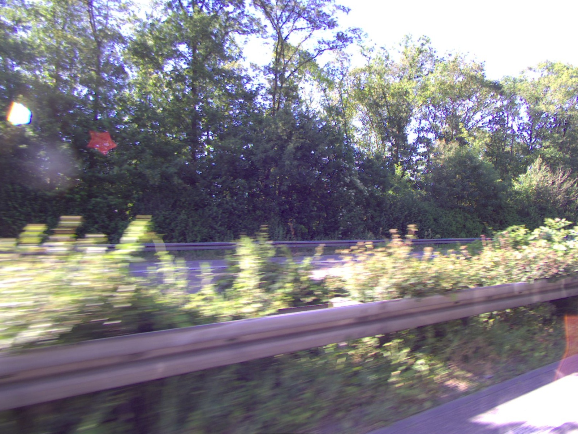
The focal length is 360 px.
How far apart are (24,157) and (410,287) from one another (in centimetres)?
2037

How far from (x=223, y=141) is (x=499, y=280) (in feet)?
59.7

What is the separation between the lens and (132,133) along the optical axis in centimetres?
1893

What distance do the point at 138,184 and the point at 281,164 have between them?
782cm

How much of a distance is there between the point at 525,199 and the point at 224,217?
3263cm

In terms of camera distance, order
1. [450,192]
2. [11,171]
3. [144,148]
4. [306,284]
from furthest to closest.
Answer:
1. [450,192]
2. [144,148]
3. [11,171]
4. [306,284]

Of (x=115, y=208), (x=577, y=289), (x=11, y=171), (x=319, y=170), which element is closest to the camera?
(x=577, y=289)

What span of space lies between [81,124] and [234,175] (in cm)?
816

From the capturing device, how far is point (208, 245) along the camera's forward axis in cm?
1679

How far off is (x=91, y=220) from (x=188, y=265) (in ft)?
21.2

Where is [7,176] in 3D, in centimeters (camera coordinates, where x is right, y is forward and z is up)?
(-1188, 1497, 164)

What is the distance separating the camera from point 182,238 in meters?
18.4

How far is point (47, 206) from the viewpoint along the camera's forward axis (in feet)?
51.2

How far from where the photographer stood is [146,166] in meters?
16.8

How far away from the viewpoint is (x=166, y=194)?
18.8m

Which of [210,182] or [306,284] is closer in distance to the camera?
[306,284]

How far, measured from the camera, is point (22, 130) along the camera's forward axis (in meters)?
14.8

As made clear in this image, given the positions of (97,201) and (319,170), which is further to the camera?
(319,170)

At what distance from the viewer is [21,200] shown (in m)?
15.1

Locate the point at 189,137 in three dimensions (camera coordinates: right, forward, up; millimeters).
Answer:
(-6312, 22425, 4798)

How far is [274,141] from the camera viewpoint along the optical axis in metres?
22.0

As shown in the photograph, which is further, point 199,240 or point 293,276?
point 199,240

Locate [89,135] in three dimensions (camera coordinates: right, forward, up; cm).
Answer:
(-976, 1732, 382)
